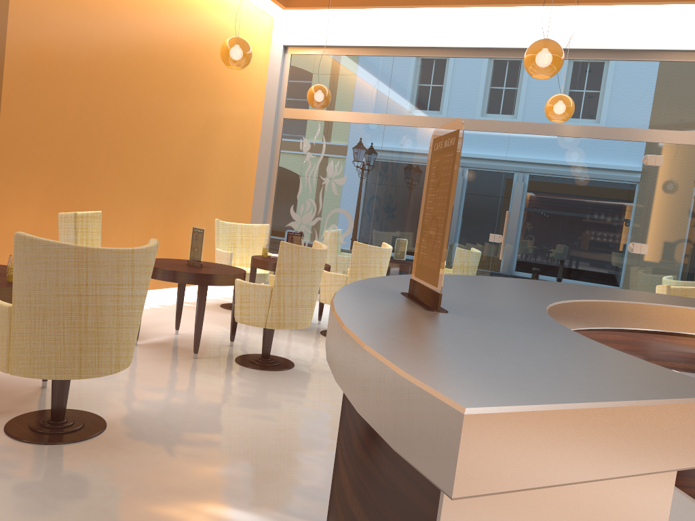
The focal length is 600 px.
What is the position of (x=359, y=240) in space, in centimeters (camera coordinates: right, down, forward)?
(16, -27, 818)

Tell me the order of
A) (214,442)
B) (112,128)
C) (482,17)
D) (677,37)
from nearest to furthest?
(214,442) < (112,128) < (677,37) < (482,17)

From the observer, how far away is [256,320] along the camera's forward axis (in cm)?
450

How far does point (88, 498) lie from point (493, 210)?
600 centimetres

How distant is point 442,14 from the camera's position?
7513 millimetres

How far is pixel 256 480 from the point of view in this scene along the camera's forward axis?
279 cm

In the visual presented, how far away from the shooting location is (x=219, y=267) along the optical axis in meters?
5.15

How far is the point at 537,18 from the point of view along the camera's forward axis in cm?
714

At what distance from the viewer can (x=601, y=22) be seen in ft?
22.5

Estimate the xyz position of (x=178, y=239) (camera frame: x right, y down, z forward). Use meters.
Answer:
(-2.06, -0.26, 7.32)

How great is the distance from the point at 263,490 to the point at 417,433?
7.31 ft

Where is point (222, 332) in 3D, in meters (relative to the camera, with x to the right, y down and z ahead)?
(-1.19, 0.69, 5.76)

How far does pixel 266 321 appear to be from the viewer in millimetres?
4503

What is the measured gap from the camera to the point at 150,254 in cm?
301

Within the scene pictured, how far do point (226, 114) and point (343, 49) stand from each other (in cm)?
185

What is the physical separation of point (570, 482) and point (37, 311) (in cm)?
259

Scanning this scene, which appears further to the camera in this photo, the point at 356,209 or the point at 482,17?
the point at 356,209

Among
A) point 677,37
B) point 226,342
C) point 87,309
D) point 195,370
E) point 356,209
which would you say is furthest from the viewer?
point 356,209

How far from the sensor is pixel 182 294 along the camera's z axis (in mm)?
5395

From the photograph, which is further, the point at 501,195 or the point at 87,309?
the point at 501,195

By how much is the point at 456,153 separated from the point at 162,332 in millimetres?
4643

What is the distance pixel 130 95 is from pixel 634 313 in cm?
562

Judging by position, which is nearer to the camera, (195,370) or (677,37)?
(195,370)
